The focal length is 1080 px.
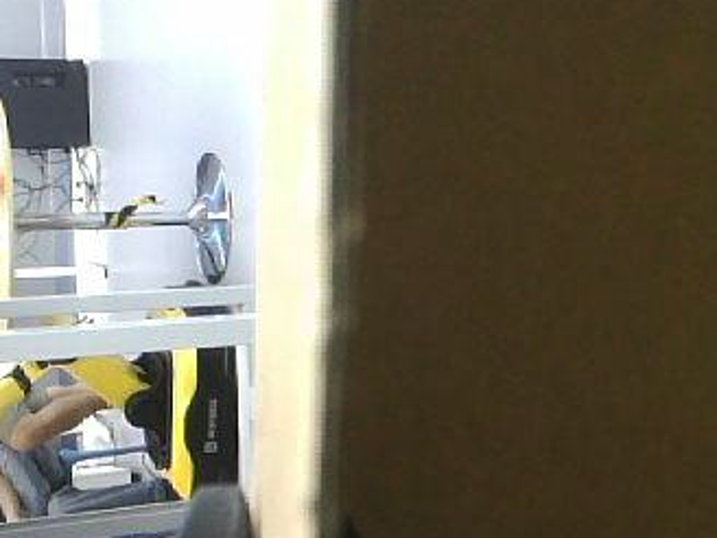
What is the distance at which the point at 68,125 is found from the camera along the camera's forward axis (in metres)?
6.857

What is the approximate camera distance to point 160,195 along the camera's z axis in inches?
191.32

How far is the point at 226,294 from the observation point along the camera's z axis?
3.301m

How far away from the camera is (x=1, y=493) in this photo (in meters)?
4.048

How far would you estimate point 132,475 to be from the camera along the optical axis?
4.502m

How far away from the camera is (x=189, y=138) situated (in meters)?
4.371
